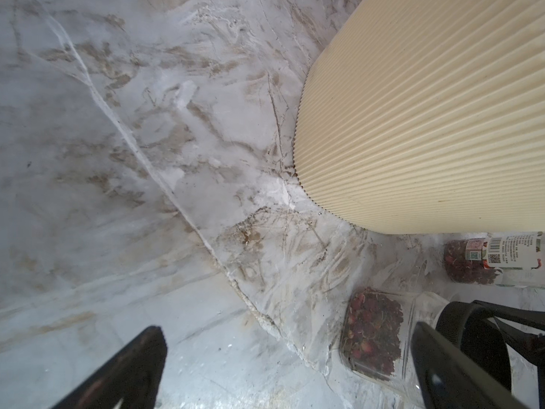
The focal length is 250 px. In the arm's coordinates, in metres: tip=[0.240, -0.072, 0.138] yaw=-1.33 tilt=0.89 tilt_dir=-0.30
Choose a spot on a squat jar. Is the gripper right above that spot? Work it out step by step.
Squat jar: at (372, 331)
Going straight down, the gripper lands at: (202, 300)
Gap right in the image ≈ 0.152 m
Gap up in the image ≈ -0.032 m
Image right, in the arm's axes = (cos(yaw), sin(yaw)) = (cos(-1.33), sin(-1.33)) = (0.238, -0.971)
Image up, in the arm's axes = (-sin(yaw), cos(yaw)) = (0.971, 0.238)
Move = gap right × image right + gap up × image up = 0.152 × (0.238, -0.971) + (-0.032) × (0.971, 0.238) = (0.005, -0.155) m
Target = tip + move = (0.240, -0.072) + (0.005, -0.155) = (0.245, -0.227) m
Distance to move = √(0.005² + (-0.155)²) = 0.155 m
Lined up (within 0.02 m)? 0.155 ≥ 0.02, so no
